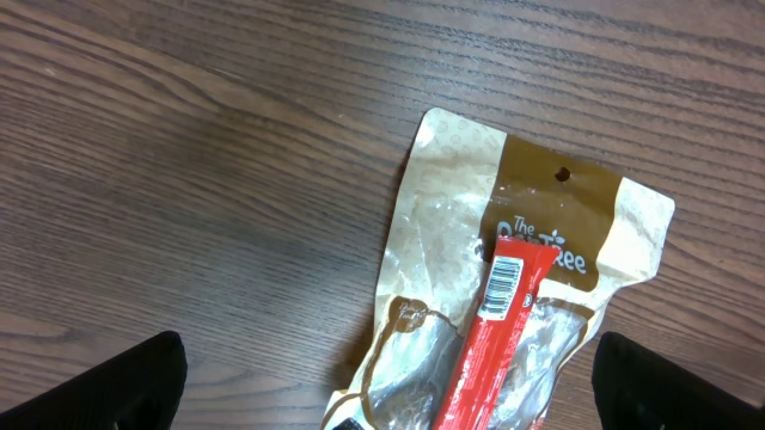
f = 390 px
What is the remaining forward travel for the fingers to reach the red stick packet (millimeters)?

86 mm

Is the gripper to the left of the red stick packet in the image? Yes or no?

yes

